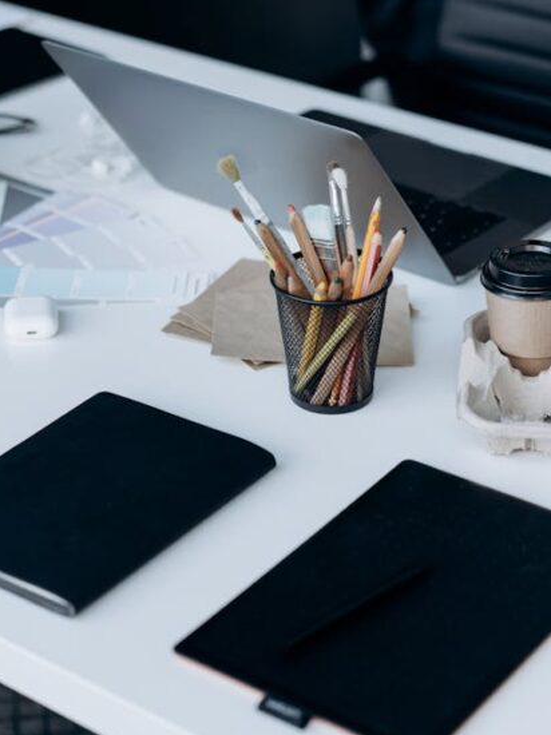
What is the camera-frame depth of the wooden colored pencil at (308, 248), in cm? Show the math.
Edge pixels: (289, 206), (325, 292)
True size parallel to the image plane ≈ 7.7 cm
Size in pixels = √((325 - 289)² + (292 - 206)²) = 93 px
Focal length ≈ 2650 px
Distance = focal length · true size / size in pixels = 2650 · 7.7 / 93 = 219.4 cm
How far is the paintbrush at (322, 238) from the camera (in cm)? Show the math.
Edge pixels: (314, 204), (332, 272)
True size parallel to the image plane ≈ 5.9 cm
Size in pixels = √((332 - 314)² + (272 - 204)²) = 70 px
Distance = focal length · true size / size in pixels = 2650 · 5.9 / 70 = 223.4 cm
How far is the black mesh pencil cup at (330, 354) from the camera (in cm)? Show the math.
Edge pixels: (271, 278), (360, 408)
True size parallel to the image plane ≈ 13.1 cm
Size in pixels = √((360 - 271)² + (408 - 278)²) = 158 px
Distance = focal length · true size / size in pixels = 2650 · 13.1 / 158 = 219.7 cm
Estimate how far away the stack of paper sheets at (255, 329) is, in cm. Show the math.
Edge pixels: (168, 320), (414, 360)
True size parallel to the image plane ≈ 22.1 cm
Size in pixels = √((414 - 168)² + (360 - 320)²) = 249 px
Distance = focal length · true size / size in pixels = 2650 · 22.1 / 249 = 235.2 cm
